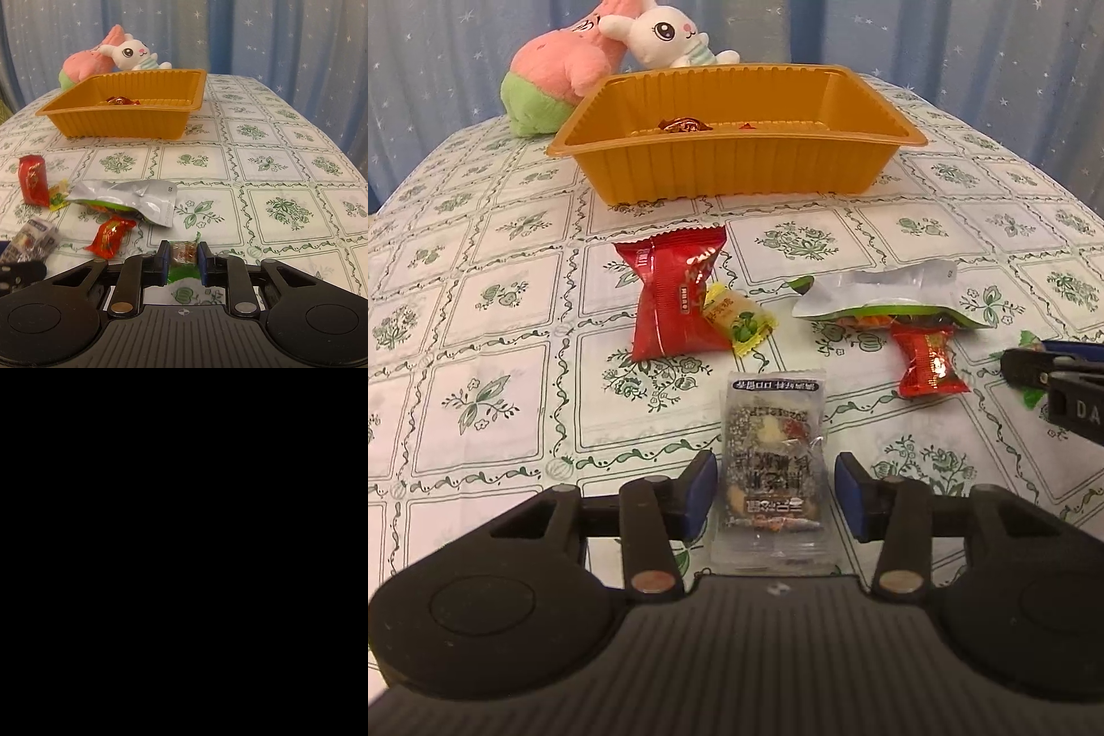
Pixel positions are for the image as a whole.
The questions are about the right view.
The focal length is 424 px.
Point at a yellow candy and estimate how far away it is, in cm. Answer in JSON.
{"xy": [740, 325], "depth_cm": 20.7}
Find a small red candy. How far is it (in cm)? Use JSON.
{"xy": [931, 362], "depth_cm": 19.0}
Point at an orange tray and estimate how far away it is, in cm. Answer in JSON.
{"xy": [733, 163], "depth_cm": 27.3}
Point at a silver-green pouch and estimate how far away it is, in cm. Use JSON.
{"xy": [880, 297], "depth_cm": 20.7}
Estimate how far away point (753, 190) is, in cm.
30.3
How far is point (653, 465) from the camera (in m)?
0.17
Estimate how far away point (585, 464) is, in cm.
16.5
